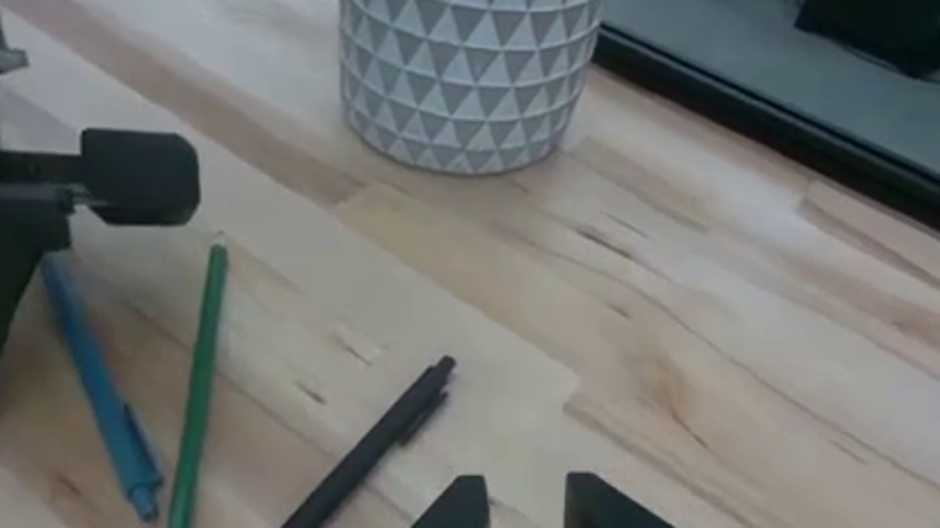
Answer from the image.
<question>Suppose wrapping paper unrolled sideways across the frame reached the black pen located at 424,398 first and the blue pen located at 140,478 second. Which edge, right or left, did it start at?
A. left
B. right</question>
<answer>B</answer>
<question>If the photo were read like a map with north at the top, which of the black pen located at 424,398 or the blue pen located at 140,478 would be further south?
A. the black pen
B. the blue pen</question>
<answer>B</answer>
